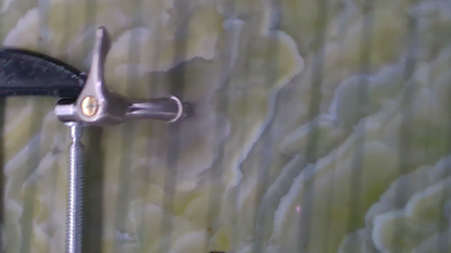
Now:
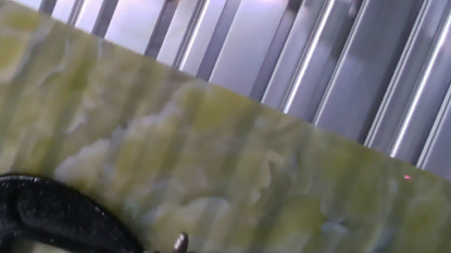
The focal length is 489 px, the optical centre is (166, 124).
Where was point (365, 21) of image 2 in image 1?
out of view
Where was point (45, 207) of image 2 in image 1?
[1, 70]
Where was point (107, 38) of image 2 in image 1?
out of view
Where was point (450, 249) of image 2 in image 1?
[325, 10]
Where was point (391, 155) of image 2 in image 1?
out of view
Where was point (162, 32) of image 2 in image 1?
out of view
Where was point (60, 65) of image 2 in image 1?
out of view
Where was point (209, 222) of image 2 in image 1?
[135, 48]
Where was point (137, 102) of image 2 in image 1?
out of view
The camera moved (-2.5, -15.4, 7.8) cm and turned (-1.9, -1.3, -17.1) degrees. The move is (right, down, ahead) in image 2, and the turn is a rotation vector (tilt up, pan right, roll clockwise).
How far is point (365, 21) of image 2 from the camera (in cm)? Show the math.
Match in image 1: out of view, so can't triangulate
Depth: about 34.0 cm
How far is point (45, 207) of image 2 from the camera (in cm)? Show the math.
Match in image 1: (1, 70)
Lens distortion: small
Corrected for the turn = (1, 70) rotated by (1.9, 1.3, 17.1) degrees = (38, 10)
Disparity in y = 10 - 207 = -197 px
Pixels from centre = 10 - 124 = -114 px
Depth = (focal length * move down - pixels from centre * move ahead) / disparity = (489 * (-15.4) - (-114) * 7.8) / (-197) = (-7530.6 - (-889.2)) / (-197) = -6641.4 / (-197) = 33.7 cm
